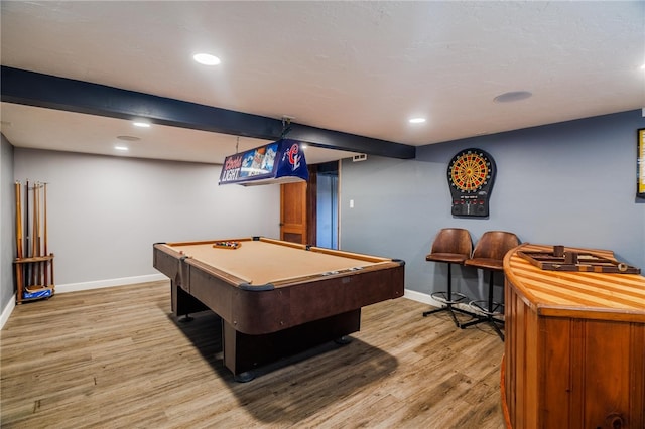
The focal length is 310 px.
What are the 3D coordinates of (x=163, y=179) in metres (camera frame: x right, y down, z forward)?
(-2.90, -0.64, 5.75)

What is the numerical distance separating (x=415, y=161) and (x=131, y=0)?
385 cm

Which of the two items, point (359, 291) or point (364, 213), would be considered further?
point (364, 213)

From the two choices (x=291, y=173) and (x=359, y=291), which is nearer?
(x=359, y=291)

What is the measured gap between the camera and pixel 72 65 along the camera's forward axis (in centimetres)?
191

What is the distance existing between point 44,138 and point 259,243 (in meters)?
2.96

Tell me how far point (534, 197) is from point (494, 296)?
1223 mm

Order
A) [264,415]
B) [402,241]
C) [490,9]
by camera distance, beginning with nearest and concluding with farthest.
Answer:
[490,9] → [264,415] → [402,241]

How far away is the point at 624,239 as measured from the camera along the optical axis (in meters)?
2.85

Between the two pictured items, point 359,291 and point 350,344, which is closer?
point 359,291

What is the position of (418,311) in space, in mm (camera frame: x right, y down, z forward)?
(1242, 1255, 4062)

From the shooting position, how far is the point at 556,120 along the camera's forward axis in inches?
122

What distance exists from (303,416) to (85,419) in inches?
54.9

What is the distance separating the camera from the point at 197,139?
399cm

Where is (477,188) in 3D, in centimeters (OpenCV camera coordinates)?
(188, -31, 383)

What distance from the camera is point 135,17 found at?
1421mm

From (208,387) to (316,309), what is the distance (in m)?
1.09

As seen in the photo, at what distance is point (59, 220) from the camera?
486 centimetres

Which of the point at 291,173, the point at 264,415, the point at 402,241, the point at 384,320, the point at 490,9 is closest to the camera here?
the point at 490,9

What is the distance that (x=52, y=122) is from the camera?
3164 mm

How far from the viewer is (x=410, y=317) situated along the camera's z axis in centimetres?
384

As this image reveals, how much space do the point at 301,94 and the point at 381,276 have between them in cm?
155

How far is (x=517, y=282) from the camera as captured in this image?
5.00 ft
